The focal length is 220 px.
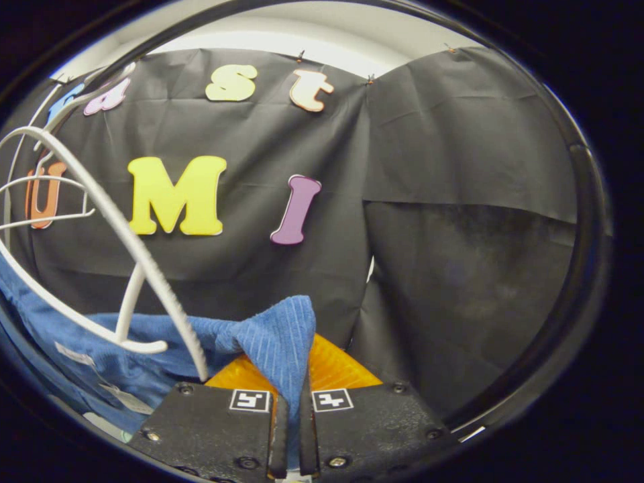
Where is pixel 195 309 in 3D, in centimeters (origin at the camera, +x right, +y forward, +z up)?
(-42.1, 59.7, -26.4)

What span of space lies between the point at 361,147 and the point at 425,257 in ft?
1.866

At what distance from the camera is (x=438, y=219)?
20.92 inches

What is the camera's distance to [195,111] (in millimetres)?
489

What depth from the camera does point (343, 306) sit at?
0.791 meters

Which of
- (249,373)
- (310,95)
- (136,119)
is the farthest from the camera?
(310,95)

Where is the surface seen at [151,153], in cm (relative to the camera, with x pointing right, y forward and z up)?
(-51.2, 45.1, 32.0)

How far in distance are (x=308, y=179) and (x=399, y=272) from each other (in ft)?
1.512

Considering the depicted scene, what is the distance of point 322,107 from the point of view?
701 millimetres

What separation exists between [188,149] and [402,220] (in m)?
0.720

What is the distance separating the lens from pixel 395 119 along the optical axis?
2.191 feet

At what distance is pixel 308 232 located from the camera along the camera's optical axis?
760mm

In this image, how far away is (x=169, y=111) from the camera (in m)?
0.442

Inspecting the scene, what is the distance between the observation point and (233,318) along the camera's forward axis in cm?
67.5

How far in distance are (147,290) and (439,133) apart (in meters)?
1.079

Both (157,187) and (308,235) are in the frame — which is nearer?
(157,187)

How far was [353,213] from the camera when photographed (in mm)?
782

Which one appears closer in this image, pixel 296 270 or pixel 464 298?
pixel 464 298

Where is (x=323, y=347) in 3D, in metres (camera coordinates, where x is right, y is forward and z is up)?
(0.003, 0.109, -0.069)

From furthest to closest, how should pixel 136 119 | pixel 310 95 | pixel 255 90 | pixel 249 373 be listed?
pixel 310 95, pixel 255 90, pixel 136 119, pixel 249 373

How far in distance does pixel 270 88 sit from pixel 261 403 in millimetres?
920

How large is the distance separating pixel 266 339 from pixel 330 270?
67.6 centimetres

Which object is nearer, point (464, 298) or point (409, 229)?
point (464, 298)
